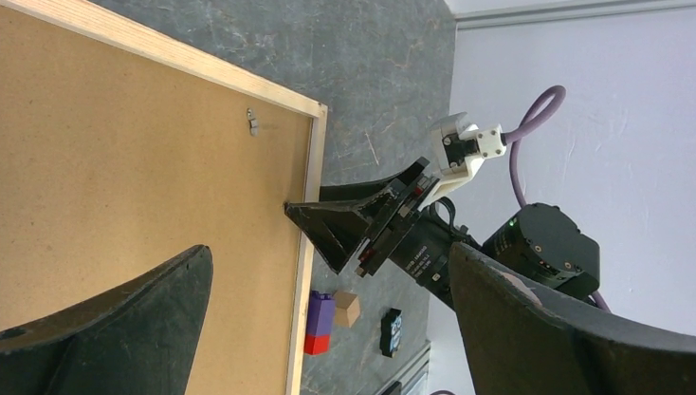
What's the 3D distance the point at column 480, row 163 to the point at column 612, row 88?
65.4 centimeters
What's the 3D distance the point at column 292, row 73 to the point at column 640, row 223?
72.4 centimeters
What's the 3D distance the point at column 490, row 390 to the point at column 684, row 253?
84.5 centimeters
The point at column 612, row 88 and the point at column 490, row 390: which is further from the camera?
the point at column 612, row 88
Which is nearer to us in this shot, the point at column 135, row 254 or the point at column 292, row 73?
the point at column 135, row 254
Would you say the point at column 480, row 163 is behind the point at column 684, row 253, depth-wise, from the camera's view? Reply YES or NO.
NO
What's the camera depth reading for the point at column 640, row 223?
77.2 centimeters
